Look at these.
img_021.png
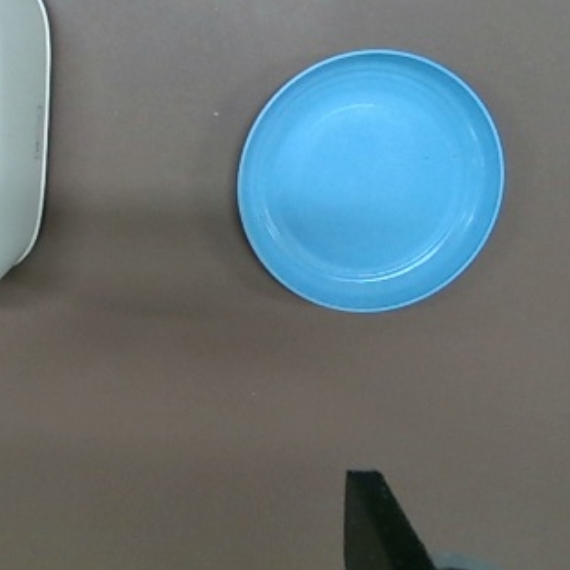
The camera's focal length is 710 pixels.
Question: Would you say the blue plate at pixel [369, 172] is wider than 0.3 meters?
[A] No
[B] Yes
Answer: A

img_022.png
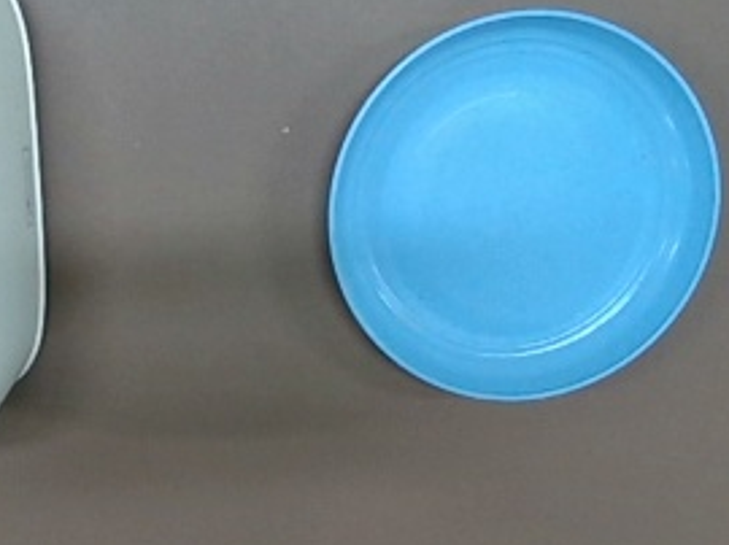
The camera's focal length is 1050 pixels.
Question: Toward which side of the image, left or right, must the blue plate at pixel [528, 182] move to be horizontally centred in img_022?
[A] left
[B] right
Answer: A

